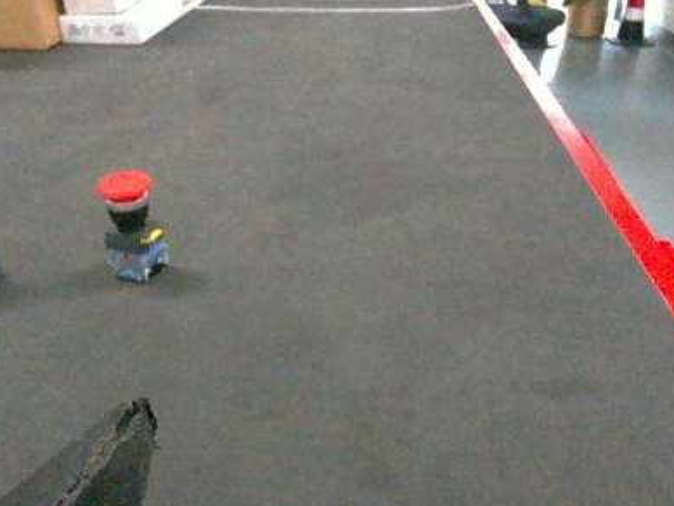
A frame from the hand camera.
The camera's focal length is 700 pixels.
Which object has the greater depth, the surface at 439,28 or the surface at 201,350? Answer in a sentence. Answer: Of the two, the surface at 439,28 and the surface at 201,350, the farther is the surface at 439,28.
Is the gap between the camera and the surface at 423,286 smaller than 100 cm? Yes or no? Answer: Yes.
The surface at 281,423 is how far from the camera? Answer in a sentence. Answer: From where the picture was taken, the surface at 281,423 is about 41.1 cm away.
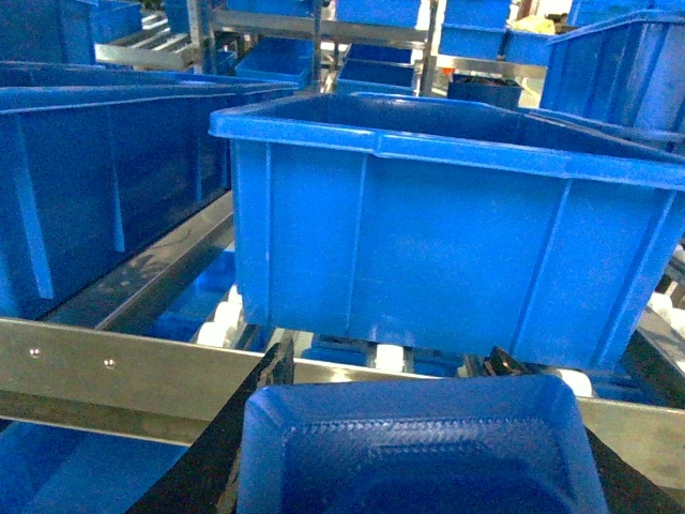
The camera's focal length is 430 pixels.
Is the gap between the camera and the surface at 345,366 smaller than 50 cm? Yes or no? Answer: Yes.
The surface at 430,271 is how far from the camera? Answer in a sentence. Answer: From where the picture was taken, the surface at 430,271 is about 31.8 cm away.
